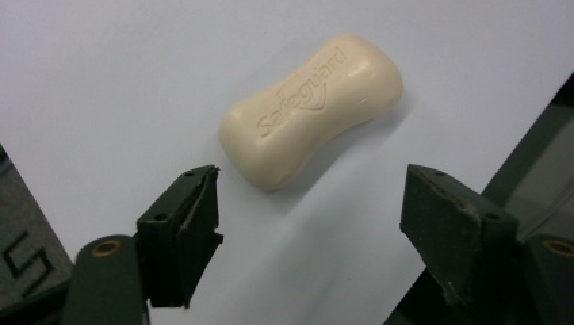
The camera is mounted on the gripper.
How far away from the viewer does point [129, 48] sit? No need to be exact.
0.22 m
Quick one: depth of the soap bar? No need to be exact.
0.13 m
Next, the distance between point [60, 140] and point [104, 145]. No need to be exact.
0.04 m
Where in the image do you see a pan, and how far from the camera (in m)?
I don't see any pan in this image.
